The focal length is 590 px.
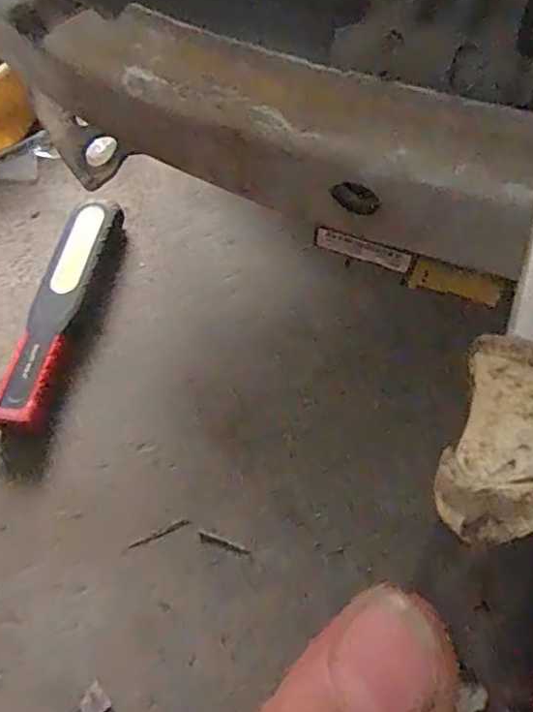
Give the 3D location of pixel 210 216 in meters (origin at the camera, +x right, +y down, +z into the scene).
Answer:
(-0.071, -0.189, 0.762)

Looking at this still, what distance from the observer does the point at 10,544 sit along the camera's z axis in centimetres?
62.0

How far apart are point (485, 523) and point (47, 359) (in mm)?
623

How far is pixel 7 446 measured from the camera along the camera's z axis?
666 millimetres

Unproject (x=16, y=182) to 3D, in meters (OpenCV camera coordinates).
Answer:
(-0.343, -0.249, 0.823)

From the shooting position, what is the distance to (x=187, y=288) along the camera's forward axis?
721mm

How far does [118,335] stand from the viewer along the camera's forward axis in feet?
2.313

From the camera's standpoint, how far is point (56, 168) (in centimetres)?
82.2

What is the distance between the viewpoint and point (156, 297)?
720 millimetres

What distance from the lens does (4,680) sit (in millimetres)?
581

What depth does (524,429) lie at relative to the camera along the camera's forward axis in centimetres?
9.1

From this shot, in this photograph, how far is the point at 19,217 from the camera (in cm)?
80.1

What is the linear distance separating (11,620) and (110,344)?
27.8cm

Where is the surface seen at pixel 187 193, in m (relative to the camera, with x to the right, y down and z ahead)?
(-0.104, -0.224, 0.779)
